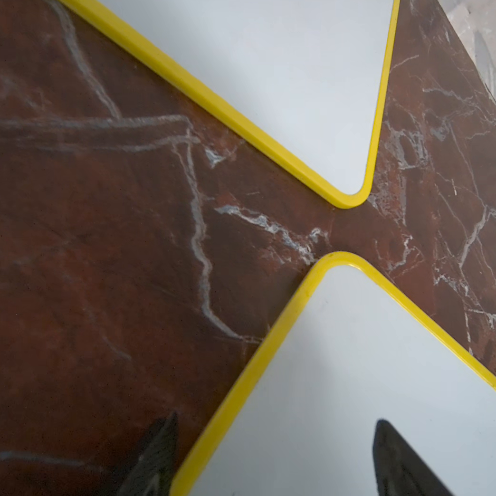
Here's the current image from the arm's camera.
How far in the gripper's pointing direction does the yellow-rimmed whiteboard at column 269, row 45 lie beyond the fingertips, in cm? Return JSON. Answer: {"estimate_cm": 11.0}
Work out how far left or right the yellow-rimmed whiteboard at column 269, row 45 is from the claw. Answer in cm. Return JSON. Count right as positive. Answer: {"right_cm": -0.1}
